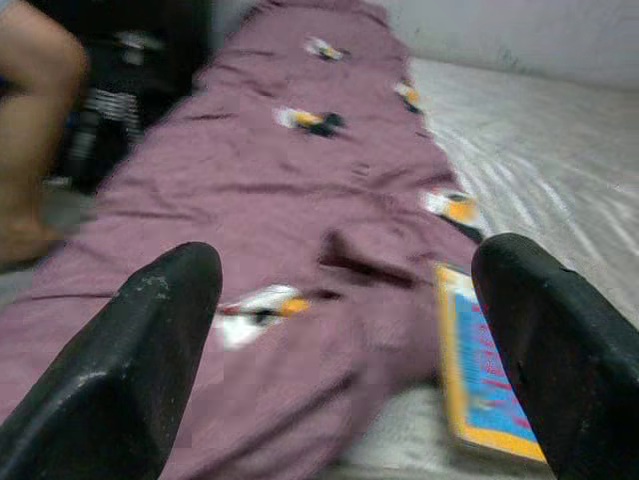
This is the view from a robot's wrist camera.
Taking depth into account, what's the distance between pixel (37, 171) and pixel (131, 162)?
My estimate is 44.1 centimeters.
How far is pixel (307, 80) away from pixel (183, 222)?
Close to 57.3 centimeters.
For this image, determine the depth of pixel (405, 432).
It's roughly 30.6 centimeters from the lens.
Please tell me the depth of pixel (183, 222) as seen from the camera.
About 44.3 centimeters.
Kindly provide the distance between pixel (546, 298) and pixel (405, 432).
Around 27.2 centimeters.
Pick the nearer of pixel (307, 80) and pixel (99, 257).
Going with pixel (99, 257).
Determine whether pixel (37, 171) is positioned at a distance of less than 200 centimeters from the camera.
yes
